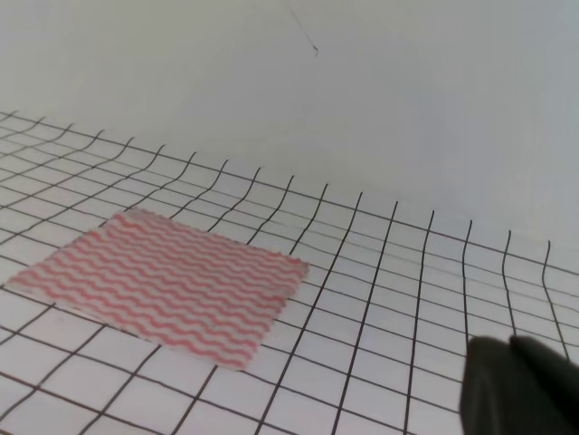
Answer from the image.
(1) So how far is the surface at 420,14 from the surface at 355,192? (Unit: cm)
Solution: That's roughly 23.5 centimeters.
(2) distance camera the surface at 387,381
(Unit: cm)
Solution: The surface at 387,381 sits about 46.1 centimeters away.
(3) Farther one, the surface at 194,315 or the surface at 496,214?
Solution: The surface at 496,214 is the farther one.
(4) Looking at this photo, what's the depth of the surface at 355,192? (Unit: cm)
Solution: 75.6 centimeters or so.
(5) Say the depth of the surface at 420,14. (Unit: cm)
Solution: Looks like 63.5 centimeters.
